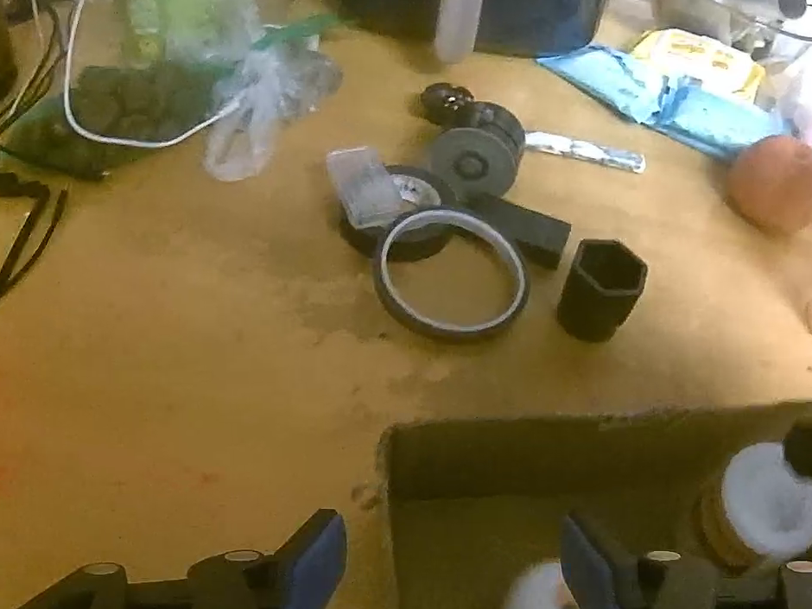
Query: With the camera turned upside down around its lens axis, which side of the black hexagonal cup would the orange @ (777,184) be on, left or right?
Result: left
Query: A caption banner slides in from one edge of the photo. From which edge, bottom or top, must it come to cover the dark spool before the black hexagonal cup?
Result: top
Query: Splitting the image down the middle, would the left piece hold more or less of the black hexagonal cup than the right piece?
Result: less
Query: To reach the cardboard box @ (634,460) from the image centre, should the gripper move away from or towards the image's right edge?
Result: towards
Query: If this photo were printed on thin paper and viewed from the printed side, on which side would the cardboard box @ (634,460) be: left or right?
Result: right
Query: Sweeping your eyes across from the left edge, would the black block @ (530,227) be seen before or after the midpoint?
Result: after
